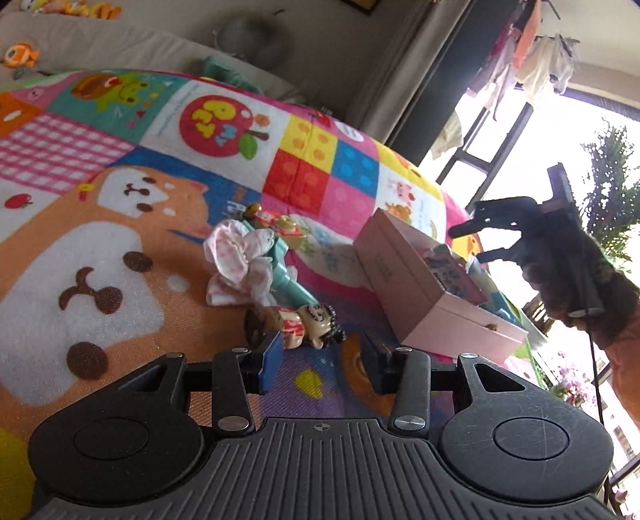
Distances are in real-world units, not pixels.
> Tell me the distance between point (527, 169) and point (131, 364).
299.6 centimeters
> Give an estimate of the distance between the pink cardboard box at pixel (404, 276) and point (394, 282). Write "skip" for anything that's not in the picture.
1.5 centimeters
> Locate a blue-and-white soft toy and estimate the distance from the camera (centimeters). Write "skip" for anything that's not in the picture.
skip
